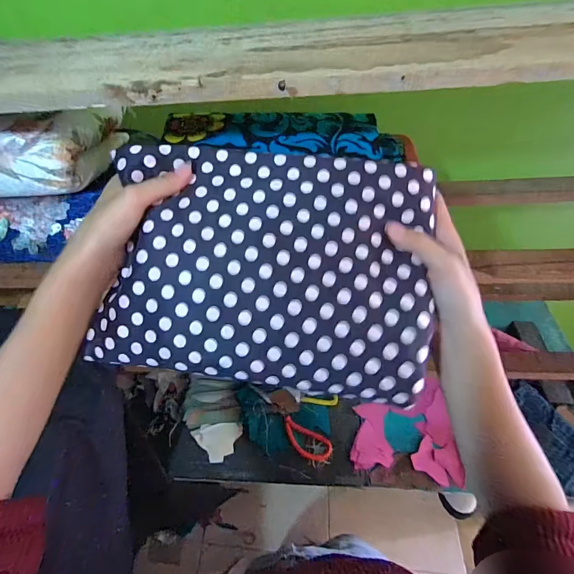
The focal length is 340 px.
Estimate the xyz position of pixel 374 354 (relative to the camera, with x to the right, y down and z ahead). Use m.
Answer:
(0.064, 0.049, 0.264)

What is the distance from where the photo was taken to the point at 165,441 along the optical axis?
2.486 ft

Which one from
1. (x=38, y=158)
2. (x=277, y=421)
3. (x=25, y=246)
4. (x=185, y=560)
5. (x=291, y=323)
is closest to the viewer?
(x=291, y=323)

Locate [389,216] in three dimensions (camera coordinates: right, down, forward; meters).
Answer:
(0.083, -0.059, 0.279)

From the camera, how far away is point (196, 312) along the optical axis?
10.28 inches

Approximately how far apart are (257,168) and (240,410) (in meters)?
0.618

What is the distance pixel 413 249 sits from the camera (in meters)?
0.280

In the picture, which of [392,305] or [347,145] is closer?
[392,305]

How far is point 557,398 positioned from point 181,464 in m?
0.808

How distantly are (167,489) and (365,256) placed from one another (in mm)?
1176

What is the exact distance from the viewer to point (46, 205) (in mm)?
381

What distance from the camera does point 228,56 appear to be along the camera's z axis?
27.7cm

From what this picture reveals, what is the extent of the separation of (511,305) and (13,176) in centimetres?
101.5

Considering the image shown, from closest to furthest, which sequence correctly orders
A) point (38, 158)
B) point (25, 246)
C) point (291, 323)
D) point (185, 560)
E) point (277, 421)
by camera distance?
point (291, 323)
point (38, 158)
point (25, 246)
point (277, 421)
point (185, 560)

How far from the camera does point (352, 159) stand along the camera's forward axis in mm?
274

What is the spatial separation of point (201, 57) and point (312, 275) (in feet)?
0.712

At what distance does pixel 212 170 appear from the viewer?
0.279 m

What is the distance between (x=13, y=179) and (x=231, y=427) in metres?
0.612

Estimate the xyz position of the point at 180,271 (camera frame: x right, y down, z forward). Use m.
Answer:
(-0.083, -0.013, 0.260)

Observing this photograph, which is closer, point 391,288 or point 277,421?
point 391,288

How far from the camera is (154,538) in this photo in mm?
1081

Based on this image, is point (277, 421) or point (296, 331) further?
point (277, 421)

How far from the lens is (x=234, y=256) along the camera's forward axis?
26.1 centimetres
